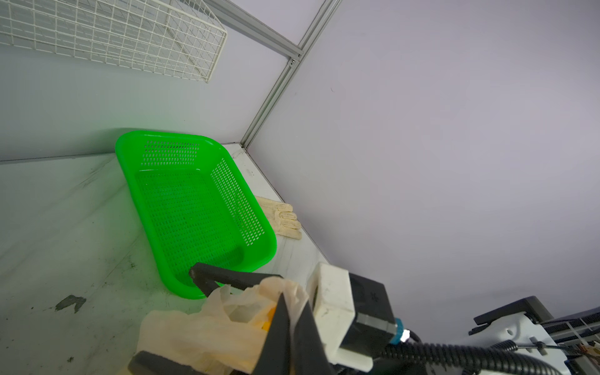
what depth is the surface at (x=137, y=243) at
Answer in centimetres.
43.0
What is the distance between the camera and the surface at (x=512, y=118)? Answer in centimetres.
50.7
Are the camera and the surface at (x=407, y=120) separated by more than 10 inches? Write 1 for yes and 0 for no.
1
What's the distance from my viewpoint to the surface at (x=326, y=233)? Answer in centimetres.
81.5
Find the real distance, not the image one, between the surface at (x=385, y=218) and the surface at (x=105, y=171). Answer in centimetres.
77.0
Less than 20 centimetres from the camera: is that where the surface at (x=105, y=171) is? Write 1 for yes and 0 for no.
0
